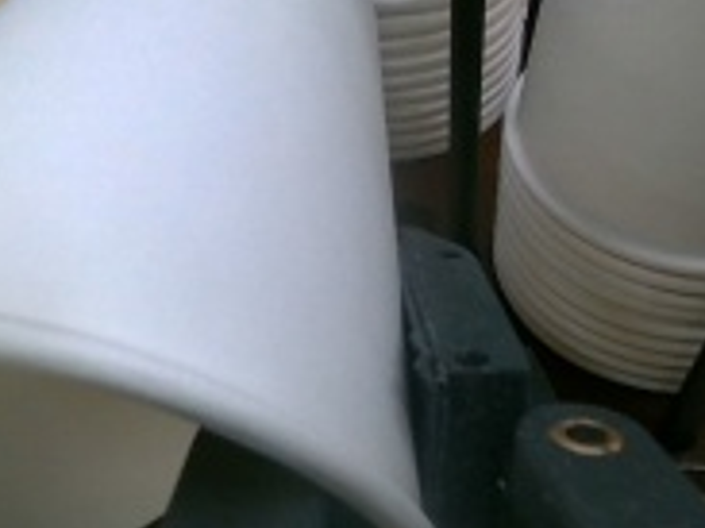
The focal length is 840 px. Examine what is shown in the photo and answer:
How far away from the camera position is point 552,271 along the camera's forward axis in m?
0.179

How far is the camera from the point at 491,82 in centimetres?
21.8

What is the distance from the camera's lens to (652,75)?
137 millimetres

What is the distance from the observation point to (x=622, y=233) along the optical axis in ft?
0.521

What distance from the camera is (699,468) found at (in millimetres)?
177

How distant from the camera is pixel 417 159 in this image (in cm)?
23.7

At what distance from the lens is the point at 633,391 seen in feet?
0.615

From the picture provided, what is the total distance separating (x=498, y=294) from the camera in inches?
8.22

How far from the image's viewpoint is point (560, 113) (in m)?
0.158
